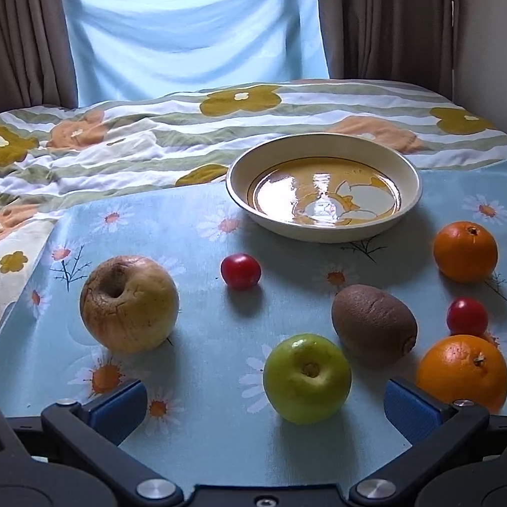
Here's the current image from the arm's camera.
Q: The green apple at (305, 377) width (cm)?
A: 5.0cm
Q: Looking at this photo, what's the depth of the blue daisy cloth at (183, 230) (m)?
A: 0.367m
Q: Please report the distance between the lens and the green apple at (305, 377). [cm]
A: 19.6cm
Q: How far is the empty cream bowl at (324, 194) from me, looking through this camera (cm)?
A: 37.9cm
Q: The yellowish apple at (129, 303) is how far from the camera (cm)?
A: 22.8cm
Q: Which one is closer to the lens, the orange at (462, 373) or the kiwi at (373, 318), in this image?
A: the orange
